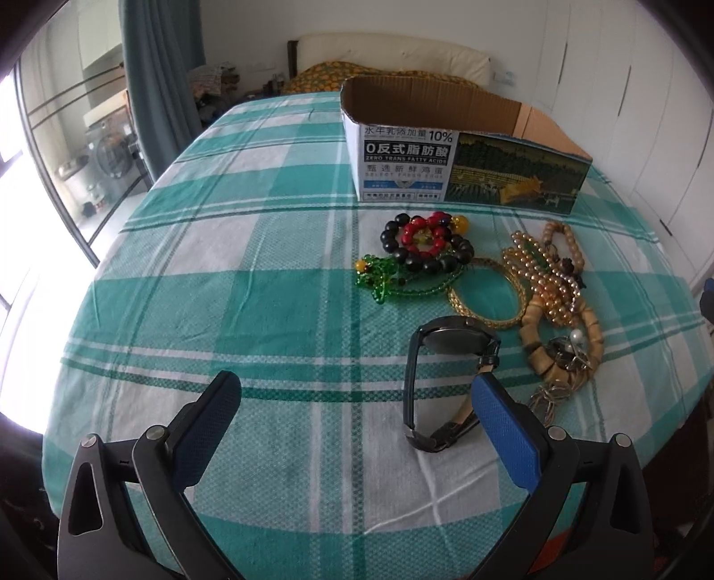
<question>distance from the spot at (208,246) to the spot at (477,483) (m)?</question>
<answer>0.270</answer>
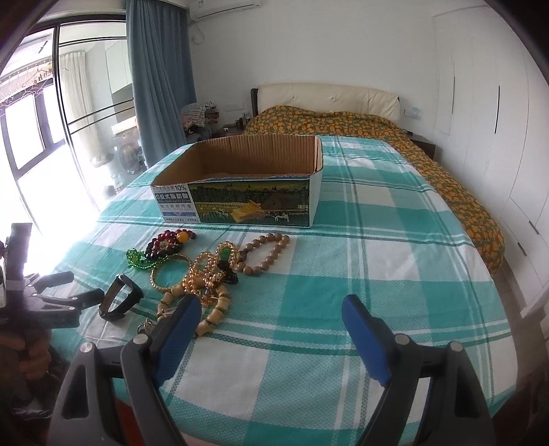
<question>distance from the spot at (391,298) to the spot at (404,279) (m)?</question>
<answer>0.038</answer>
